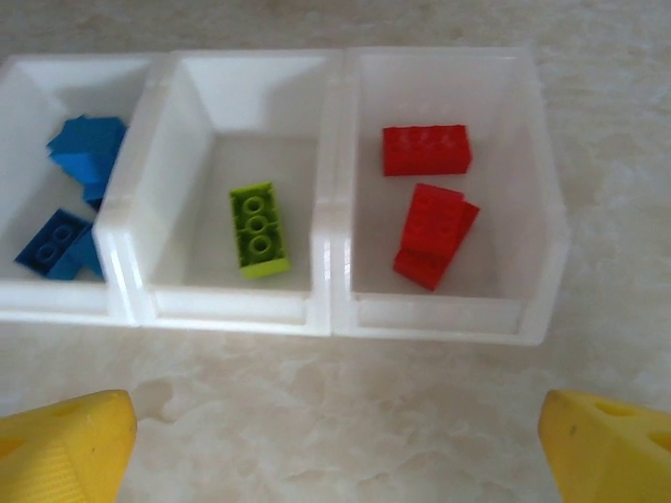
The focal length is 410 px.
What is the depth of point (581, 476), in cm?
8.0
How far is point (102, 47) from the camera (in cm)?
41.1
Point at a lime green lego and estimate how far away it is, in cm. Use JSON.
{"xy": [259, 233], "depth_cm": 28.0}
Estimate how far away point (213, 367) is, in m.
0.27
